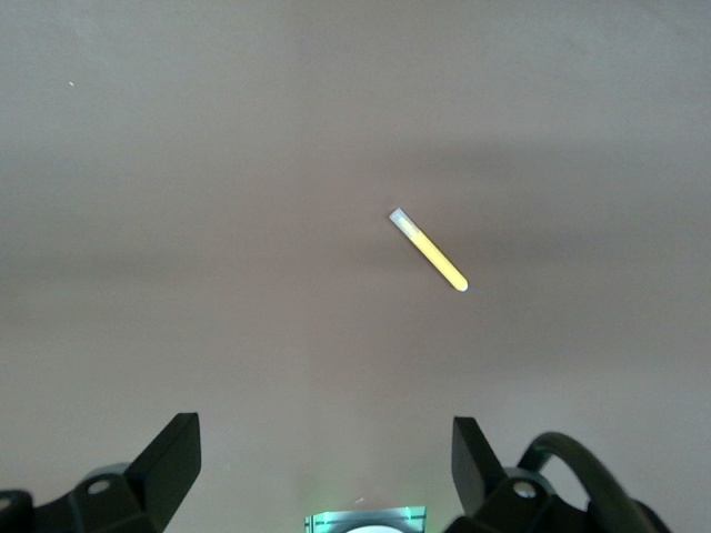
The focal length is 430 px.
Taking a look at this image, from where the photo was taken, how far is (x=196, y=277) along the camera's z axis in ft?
1.636

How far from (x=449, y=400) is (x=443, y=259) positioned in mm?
219

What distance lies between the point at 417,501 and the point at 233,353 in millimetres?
387

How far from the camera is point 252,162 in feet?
1.482

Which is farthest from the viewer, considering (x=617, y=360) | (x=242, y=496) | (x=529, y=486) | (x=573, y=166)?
(x=242, y=496)

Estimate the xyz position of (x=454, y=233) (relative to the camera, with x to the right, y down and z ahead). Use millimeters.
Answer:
(113, -40, 501)

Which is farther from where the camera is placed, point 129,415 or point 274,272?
point 129,415

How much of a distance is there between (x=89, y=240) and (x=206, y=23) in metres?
0.262

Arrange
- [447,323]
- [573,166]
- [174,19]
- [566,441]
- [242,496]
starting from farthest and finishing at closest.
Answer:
1. [242,496]
2. [447,323]
3. [573,166]
4. [174,19]
5. [566,441]

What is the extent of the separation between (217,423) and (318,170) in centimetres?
37.3

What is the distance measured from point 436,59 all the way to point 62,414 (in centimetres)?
63.1

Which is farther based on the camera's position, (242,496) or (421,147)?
(242,496)

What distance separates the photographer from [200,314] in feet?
1.703

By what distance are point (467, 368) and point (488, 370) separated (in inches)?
1.20

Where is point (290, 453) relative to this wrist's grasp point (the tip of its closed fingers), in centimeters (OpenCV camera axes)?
(-8.7, 20.8, 45.4)

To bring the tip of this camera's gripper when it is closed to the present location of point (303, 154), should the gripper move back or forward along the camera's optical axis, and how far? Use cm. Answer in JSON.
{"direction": "forward", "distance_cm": 28.9}

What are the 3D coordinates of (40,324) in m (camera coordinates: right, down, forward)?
(-0.380, 0.068, 0.509)

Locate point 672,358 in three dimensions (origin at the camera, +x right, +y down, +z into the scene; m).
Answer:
(0.443, 0.127, 0.600)

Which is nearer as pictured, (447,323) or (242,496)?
(447,323)

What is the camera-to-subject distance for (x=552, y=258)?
0.523m

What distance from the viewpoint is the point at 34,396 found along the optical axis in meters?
0.548

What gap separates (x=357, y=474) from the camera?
2.114 feet

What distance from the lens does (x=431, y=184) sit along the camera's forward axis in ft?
1.561

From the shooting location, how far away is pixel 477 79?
43.6 centimetres

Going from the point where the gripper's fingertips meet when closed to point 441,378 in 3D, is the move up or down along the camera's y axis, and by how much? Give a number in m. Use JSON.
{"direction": "down", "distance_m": 0.090}

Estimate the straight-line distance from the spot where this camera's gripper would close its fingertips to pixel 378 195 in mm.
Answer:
344

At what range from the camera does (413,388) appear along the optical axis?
58.6cm
